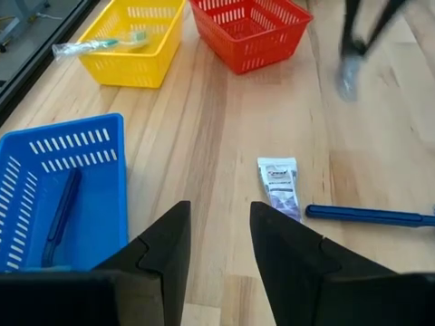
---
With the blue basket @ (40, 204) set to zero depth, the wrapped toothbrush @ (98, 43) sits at 79 mm.
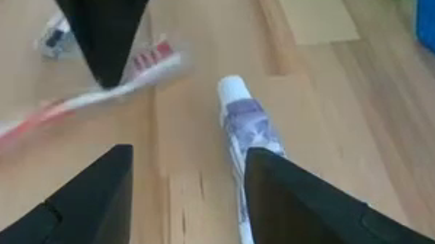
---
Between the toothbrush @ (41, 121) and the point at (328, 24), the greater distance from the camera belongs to the point at (328, 24).
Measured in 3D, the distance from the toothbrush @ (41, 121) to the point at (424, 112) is 212 mm.
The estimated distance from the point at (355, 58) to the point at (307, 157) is 84 mm.
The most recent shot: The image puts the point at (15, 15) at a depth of 331 mm.
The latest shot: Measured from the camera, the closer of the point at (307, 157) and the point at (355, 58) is the point at (307, 157).
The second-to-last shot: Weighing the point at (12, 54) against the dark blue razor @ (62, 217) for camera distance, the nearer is the dark blue razor @ (62, 217).
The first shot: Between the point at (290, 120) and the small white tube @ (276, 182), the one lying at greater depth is the point at (290, 120).
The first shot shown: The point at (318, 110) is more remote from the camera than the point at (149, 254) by 280 mm.
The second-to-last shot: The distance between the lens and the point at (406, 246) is 244 mm.
